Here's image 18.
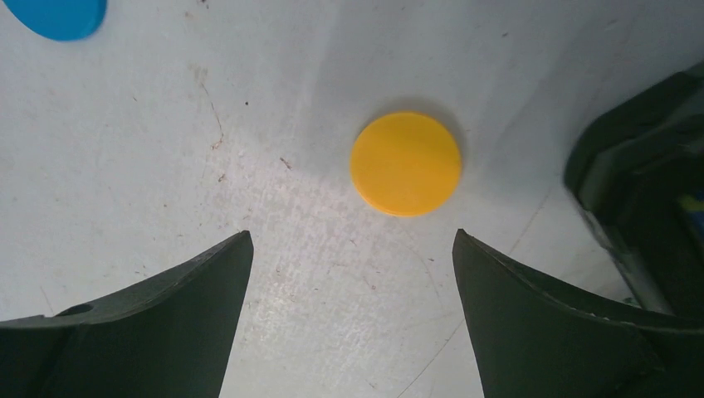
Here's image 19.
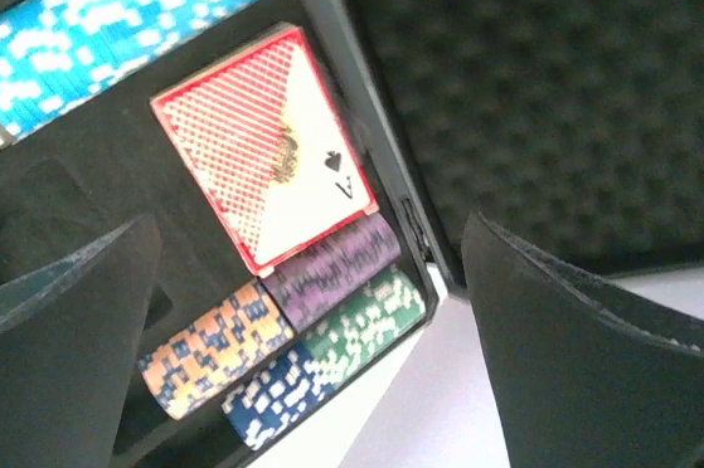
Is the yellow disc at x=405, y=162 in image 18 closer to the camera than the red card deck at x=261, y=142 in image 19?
Yep
